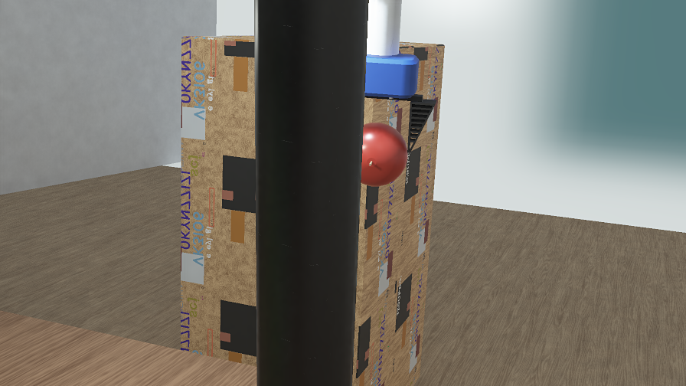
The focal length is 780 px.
Of the point at (x=270, y=116) and the point at (x=252, y=232), the one farther from the camera is the point at (x=252, y=232).
The range from the camera to the point at (x=292, y=300) is 38.2 centimeters.
The point at (x=390, y=65) has a depth from the camera of 84.5 centimeters.
Comparing the point at (x=506, y=368) with the point at (x=276, y=79), the object at greater depth is the point at (x=506, y=368).
The real-world distance between the point at (x=390, y=65) and the point at (x=506, y=368) is approximately 181.9 centimeters.
